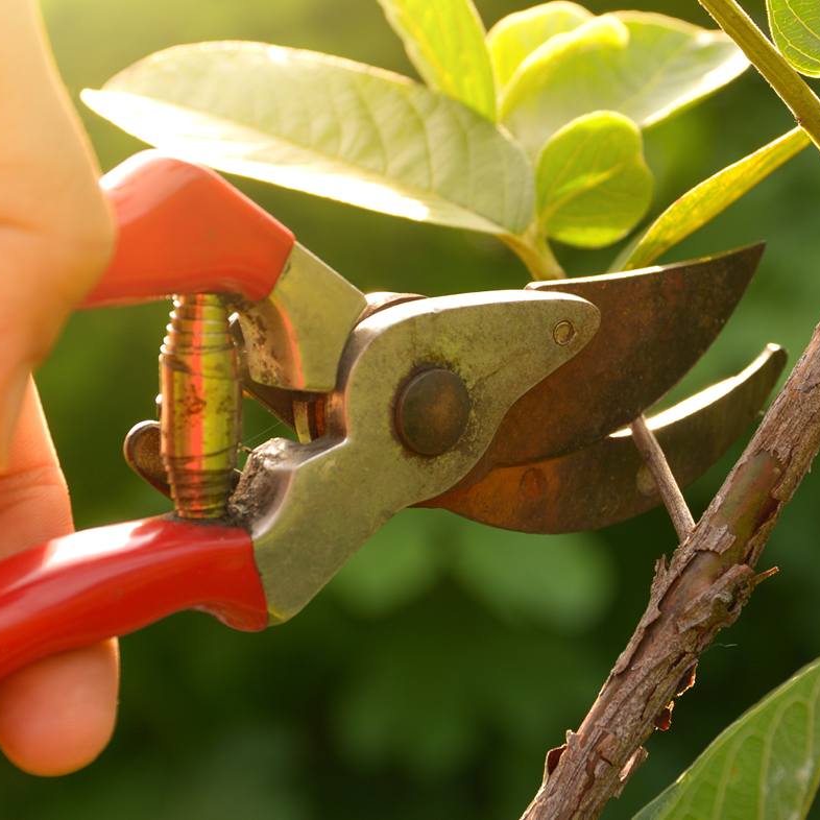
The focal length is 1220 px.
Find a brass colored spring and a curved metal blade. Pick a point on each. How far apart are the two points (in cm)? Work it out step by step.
Brass colored spring: pixel (199, 406), depth: about 15.8 cm
Curved metal blade: pixel (618, 462), depth: about 19.2 cm
Difference in the image plane: about 5.7 cm
Depth difference = 19.2 - 15.8 = 3.4 cm
Distance = sqrt(difference in the image plane^2 + depth difference^2) = sqrt(5.7^2 + 3.4^2) = 6.6 cm
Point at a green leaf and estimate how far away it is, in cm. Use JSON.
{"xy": [324, 130], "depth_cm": 17.5}
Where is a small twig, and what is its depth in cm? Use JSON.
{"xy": [662, 478], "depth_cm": 18.2}
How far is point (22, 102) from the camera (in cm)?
12.9
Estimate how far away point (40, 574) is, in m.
0.154
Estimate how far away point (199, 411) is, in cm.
15.8
